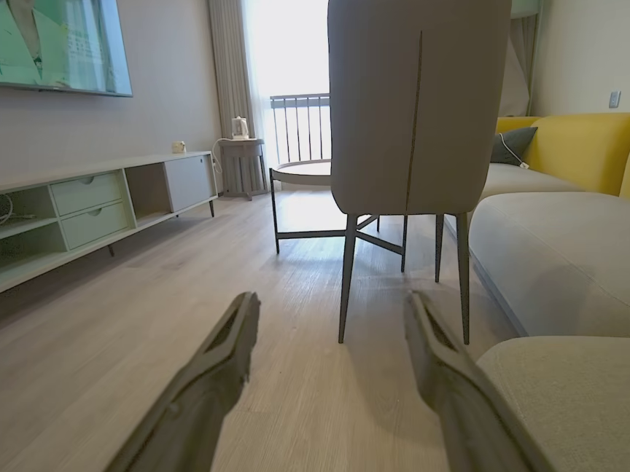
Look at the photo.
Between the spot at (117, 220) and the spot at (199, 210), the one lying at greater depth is the spot at (199, 210).
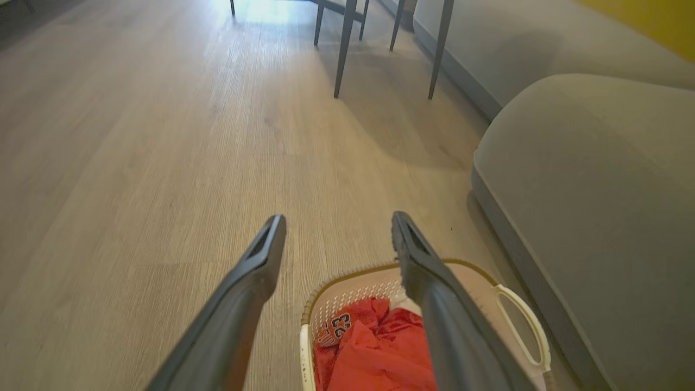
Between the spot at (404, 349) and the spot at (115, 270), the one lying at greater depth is the spot at (115, 270).
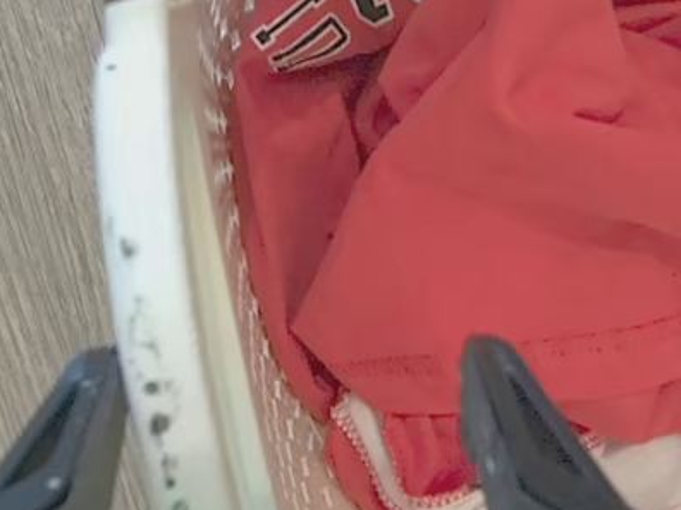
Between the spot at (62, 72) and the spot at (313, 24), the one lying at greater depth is the spot at (62, 72).
